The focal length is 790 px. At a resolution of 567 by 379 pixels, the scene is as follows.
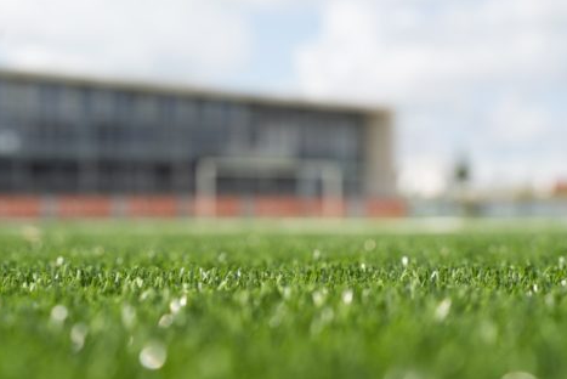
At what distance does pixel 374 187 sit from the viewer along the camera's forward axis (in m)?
75.8

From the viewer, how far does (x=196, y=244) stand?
1170cm

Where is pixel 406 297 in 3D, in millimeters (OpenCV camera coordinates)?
(637, 560, 4118)

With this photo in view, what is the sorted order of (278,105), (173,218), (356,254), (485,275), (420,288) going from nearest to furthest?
(420,288) < (485,275) < (356,254) < (173,218) < (278,105)

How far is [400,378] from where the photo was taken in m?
2.32

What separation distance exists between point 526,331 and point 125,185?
201 feet

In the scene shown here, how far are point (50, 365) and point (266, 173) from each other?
6670cm

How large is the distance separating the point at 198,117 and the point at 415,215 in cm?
1995

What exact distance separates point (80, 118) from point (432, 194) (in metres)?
30.1

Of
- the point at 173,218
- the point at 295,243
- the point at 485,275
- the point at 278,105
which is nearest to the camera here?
the point at 485,275

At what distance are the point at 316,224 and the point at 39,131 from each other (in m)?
30.5

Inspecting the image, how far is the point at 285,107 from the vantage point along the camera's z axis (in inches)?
2805

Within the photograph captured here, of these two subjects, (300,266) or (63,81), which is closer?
(300,266)

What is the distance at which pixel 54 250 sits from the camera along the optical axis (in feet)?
30.9

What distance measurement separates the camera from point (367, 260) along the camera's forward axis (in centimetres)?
732

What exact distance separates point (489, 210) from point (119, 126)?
30.6m

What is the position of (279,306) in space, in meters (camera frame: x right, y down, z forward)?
(-0.02, 0.55, 3.68)

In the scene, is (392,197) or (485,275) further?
(392,197)

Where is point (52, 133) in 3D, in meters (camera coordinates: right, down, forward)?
(-17.79, -4.35, 60.52)

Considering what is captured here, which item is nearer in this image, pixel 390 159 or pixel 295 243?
pixel 295 243

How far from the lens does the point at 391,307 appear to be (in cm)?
365

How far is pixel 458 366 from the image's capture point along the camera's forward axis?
2.49 metres

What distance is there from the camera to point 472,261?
7.34 metres
